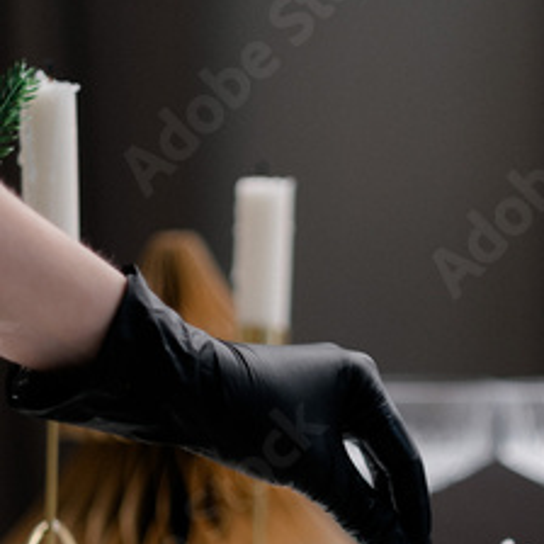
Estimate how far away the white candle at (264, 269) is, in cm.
133.1
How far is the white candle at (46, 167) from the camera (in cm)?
118.3
